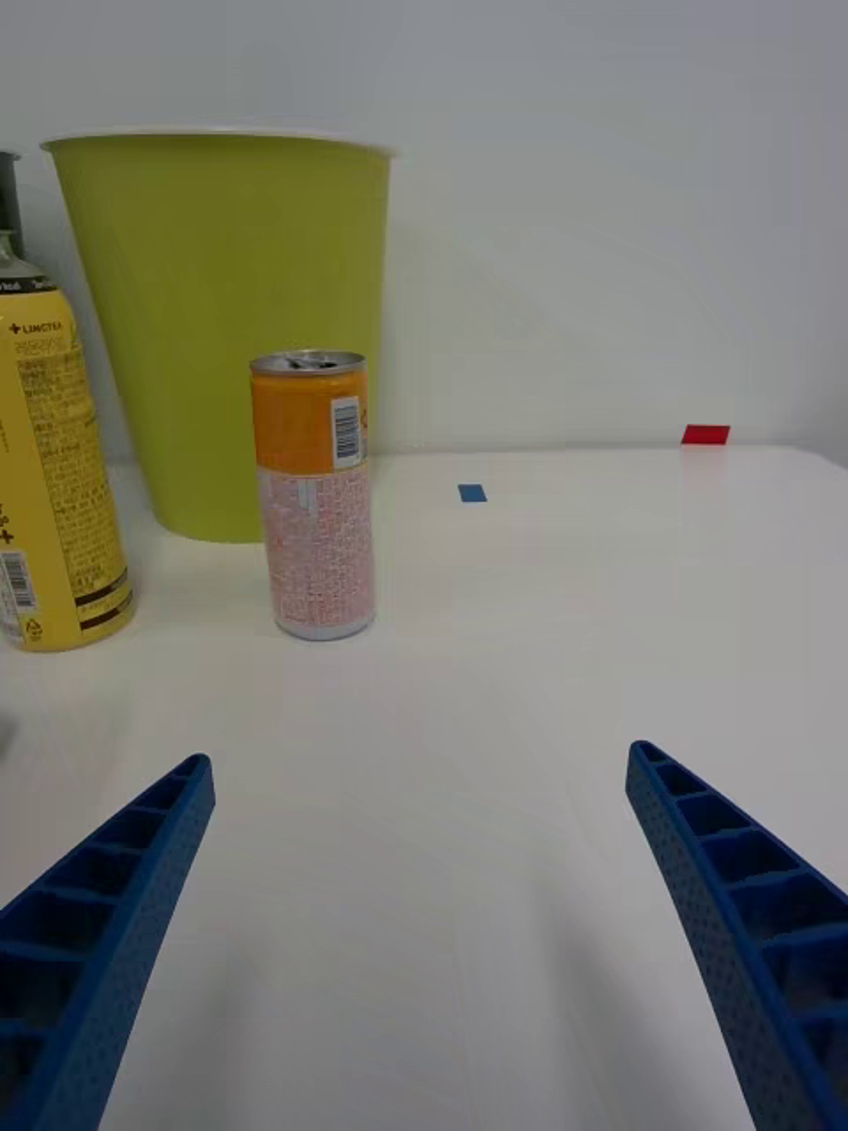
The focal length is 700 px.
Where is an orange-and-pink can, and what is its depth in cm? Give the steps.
Position in the image: (317, 497)
Opposite edges: (258, 497), (368, 493)
Size in pixels = √((368 - 258)² + (497 - 493)²) = 110 px
Physical size ≈ 5.0 cm
Depth = focal length · physical size / size in pixels = 700 · 5.0 / 110 = 31.8 cm
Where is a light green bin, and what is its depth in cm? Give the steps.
Position in the image: (232, 303)
Opposite edges: (217, 135), (217, 541)
Size in pixels = 541 - 135 = 406 px
Physical size ≈ 22.8 cm
Depth = focal length · physical size / size in pixels = 700 · 22.8 / 406 = 39.3 cm
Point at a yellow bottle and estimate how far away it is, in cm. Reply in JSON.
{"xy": [53, 469], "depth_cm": 30.1}
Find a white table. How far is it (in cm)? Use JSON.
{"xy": [585, 707], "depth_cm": 30.2}
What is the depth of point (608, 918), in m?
0.210
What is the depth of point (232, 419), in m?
0.410
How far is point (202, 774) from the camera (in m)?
0.143
